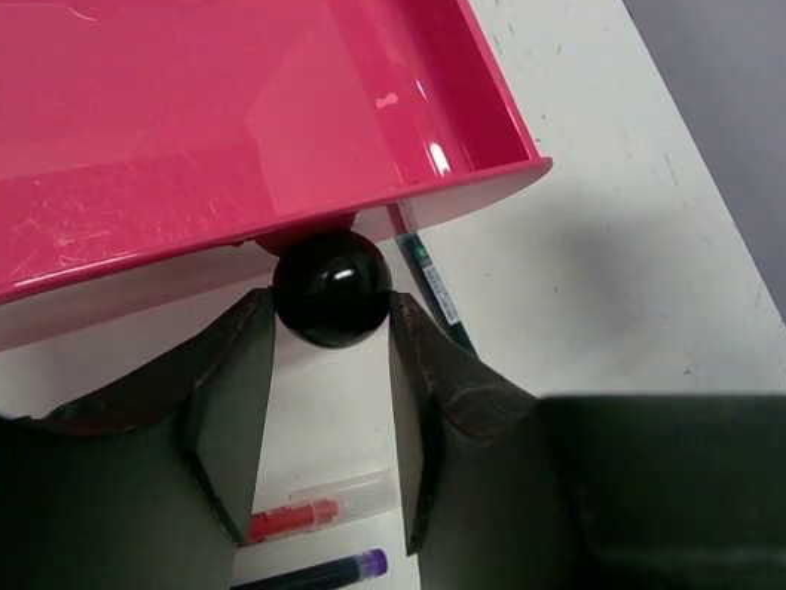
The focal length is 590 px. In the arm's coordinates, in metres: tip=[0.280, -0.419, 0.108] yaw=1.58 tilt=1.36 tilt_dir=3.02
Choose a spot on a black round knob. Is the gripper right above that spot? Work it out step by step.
Black round knob: at (330, 278)
Going straight down, the gripper lands at: (330, 304)
Gap right in the image ≈ -0.006 m
Gap up in the image ≈ 0.002 m
Image right, in the arm's axes = (cos(yaw), sin(yaw)) = (cos(1.58), sin(1.58)) = (-0.009, 1.000)
Image up, in the arm's axes = (-sin(yaw), cos(yaw)) = (-1.000, -0.009)
Move = gap right × image right + gap up × image up = -0.006 × (-0.009, 1.000) + 0.002 × (-1.000, -0.009) = (-0.002, -0.006) m
Target = tip + move = (0.280, -0.419) + (-0.002, -0.006) = (0.278, -0.425) m
Length of the move = √((-0.002)² + (-0.006)²) = 0.006 m
Lined up (within 0.02 m)? 0.006 < 0.02, so yes
